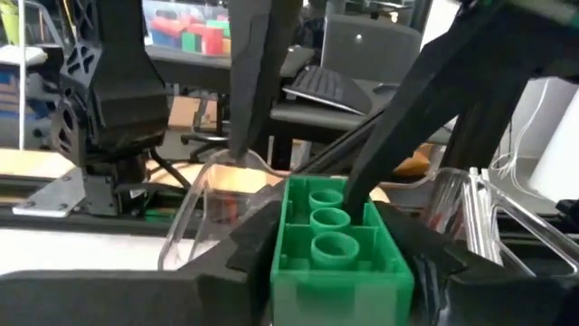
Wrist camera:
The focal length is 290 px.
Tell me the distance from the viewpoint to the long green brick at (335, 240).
8.4 centimetres
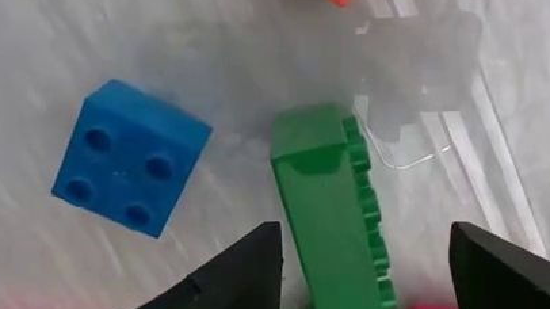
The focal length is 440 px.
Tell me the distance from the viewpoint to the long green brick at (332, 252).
11.7 centimetres
